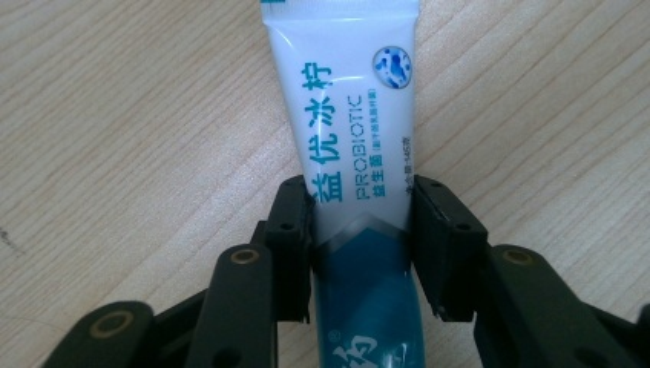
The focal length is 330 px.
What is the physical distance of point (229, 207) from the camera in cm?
11.4

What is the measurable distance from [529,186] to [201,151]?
0.358ft

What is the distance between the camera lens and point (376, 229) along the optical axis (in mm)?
83

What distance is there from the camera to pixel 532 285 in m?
0.060

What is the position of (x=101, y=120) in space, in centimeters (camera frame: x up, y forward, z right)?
(2.2, 11.4, -7.7)

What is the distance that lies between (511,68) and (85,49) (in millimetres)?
141

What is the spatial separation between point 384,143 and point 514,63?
59 millimetres

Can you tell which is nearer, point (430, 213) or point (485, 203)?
point (430, 213)

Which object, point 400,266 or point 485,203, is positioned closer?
point 400,266

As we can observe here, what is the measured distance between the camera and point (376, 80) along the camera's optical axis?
0.079 meters

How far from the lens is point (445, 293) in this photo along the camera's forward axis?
7.3 centimetres

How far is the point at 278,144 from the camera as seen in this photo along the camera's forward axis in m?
0.111

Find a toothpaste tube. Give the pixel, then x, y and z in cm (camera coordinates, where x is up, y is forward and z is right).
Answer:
(345, 115), at (1.6, 8.0, 0.5)

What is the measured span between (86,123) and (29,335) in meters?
0.083

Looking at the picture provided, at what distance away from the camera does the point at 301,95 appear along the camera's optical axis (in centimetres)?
8.0

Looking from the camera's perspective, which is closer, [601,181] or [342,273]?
[342,273]

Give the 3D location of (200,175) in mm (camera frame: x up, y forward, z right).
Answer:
(3, 114, -43)

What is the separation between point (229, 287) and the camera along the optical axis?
6.1 cm
